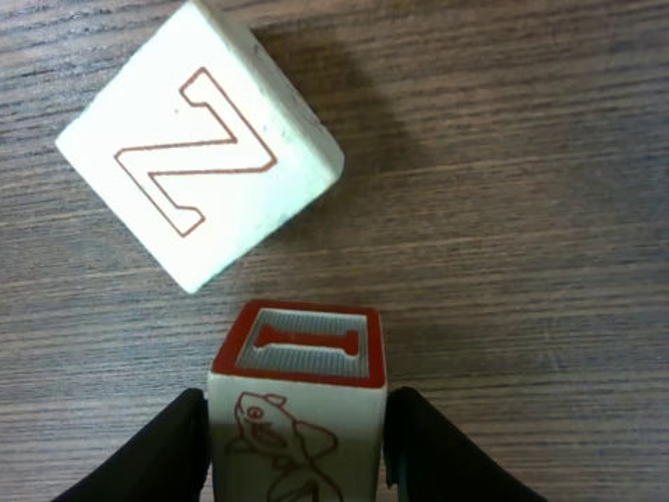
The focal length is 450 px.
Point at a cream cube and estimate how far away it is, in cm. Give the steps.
Location: (198, 145)
Edge pixels: (128, 62), (276, 227)
Size in the image = √((276 − 128)² + (227 − 62)²) = 222 px
True size ≈ 2.9 cm
Distance = focal length × true size / size in the image = 450 × 2.9 / 222 = 5.9 cm
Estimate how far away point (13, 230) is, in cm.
10.4
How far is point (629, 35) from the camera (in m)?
0.08
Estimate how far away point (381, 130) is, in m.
0.09
